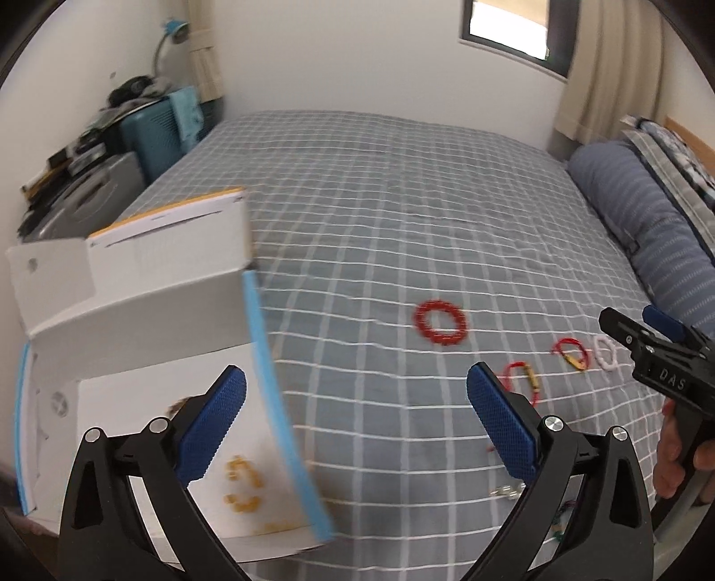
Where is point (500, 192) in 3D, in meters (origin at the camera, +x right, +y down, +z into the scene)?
(0.414, -0.288, 0.668)

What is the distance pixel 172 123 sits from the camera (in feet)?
2.197

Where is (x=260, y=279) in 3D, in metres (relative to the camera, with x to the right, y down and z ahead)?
(-0.142, -0.021, 0.396)

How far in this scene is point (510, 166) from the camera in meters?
0.762

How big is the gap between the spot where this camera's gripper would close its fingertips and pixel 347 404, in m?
0.165

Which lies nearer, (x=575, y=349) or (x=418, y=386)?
(x=418, y=386)

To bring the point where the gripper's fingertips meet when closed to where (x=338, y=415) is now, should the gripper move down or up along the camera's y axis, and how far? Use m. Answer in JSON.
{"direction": "down", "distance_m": 0.091}

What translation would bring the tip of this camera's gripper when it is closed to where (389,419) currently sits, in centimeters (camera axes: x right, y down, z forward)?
(3.6, 9.7, 13.4)

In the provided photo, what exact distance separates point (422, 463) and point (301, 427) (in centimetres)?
12.9

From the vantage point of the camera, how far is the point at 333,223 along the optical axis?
50.9 centimetres

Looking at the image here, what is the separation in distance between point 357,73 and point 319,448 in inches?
44.98

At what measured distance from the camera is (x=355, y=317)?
35.4 cm

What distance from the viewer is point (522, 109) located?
2.555 ft

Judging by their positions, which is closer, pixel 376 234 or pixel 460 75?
pixel 376 234

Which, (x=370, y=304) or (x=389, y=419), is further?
(x=370, y=304)

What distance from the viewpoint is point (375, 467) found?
23.2 cm

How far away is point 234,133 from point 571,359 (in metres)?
1.159

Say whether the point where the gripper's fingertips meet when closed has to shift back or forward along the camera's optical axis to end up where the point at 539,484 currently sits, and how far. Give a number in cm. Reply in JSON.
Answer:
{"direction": "back", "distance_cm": 8.9}

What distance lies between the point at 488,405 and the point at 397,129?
0.993 m

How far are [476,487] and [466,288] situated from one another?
0.288m

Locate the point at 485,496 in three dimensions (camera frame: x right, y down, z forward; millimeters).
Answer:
(136, 212, 204)

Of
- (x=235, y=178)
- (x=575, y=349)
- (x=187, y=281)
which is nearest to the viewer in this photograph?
(x=187, y=281)

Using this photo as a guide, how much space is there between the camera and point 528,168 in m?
0.769

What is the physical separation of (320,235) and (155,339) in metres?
0.324

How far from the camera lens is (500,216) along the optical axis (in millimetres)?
581

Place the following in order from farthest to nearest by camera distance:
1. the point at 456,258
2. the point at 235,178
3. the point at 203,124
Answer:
the point at 203,124 > the point at 235,178 > the point at 456,258

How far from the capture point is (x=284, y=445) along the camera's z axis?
0.480 ft
